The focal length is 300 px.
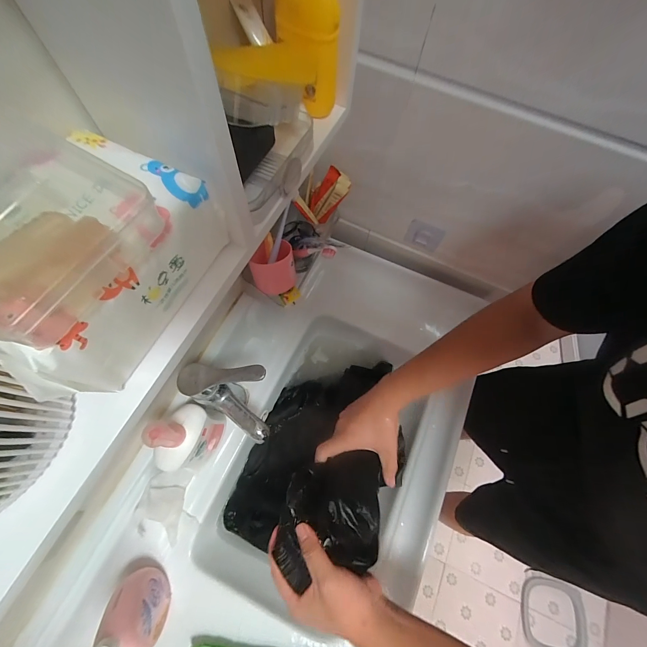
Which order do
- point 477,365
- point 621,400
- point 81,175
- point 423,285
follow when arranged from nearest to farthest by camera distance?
point 81,175, point 621,400, point 477,365, point 423,285

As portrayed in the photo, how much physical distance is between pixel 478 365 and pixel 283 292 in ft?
1.091

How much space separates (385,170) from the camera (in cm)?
51.4

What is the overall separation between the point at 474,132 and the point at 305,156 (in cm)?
25.2

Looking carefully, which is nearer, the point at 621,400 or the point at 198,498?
the point at 621,400

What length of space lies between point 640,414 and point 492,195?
340 mm

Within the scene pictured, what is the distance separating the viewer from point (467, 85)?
354 mm

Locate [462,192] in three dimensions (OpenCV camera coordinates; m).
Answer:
(0.223, -0.209, 0.480)

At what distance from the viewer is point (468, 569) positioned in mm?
1139

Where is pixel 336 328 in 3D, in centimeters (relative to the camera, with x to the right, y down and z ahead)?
(3.0, 1.1, 66.1)

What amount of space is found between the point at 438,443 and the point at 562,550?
24.8 cm

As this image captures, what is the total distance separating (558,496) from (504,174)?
528 millimetres

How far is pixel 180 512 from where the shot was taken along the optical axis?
0.489m

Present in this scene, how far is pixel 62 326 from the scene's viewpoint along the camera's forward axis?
154 mm

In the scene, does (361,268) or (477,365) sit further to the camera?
(361,268)

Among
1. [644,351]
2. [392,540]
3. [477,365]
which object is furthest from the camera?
[392,540]

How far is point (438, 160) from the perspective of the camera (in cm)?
46.5

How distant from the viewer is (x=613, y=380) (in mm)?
288

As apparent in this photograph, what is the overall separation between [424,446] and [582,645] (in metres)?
1.243

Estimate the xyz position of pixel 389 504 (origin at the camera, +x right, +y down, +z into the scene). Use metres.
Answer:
(0.117, 0.320, 0.529)

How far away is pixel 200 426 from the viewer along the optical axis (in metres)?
0.448

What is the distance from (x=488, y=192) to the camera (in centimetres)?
46.2
